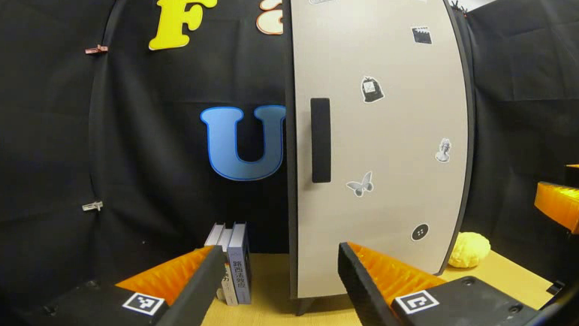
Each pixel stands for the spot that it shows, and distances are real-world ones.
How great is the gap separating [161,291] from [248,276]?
607 mm

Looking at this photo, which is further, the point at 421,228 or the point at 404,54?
the point at 421,228

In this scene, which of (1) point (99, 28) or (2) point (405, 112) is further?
(1) point (99, 28)

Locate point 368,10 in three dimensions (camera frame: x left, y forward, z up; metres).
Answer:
(-0.162, 0.365, 0.333)

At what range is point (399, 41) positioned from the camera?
37.8 centimetres

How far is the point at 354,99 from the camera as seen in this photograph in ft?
1.301

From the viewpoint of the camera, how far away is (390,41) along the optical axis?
378 millimetres

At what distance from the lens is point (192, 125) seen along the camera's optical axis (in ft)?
2.722

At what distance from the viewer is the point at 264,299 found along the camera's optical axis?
2.033ft

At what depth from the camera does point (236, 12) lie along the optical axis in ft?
2.551

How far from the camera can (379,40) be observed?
377mm

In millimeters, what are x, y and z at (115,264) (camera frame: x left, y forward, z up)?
(765, 783, -561)

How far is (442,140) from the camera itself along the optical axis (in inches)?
16.55

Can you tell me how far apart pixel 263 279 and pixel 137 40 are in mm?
1153

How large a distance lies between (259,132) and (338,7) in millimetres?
577

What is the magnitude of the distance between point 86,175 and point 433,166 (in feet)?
3.681

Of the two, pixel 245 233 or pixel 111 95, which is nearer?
pixel 245 233
